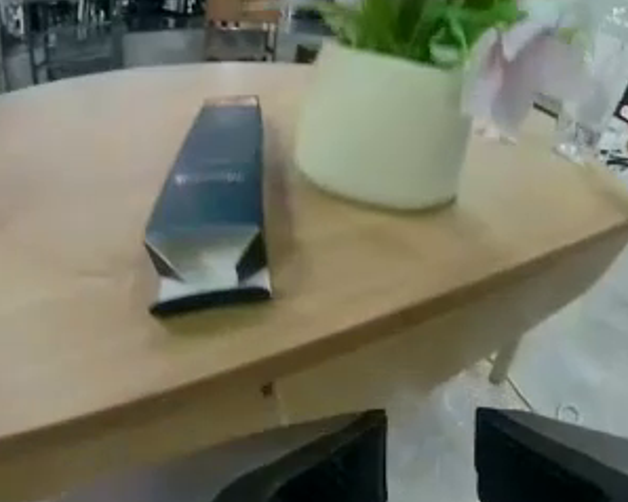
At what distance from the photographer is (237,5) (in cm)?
224.7

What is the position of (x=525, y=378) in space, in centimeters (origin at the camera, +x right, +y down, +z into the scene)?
(43.7, 28.4, 54.8)

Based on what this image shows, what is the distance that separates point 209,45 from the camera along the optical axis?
252.7 centimetres

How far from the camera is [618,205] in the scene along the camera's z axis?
0.699ft

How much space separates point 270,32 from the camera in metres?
2.573

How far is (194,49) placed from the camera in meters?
2.650

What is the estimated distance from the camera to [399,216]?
6.93 inches

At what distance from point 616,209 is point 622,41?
21.8cm

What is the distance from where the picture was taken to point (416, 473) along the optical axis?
0.444 metres

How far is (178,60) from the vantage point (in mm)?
2662

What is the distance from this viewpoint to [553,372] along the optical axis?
1.808ft

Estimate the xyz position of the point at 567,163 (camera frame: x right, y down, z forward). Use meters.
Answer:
(0.292, -0.111, 0.290)

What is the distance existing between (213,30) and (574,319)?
311.3cm

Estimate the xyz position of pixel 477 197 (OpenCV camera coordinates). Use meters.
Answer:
(0.111, -0.039, 0.199)
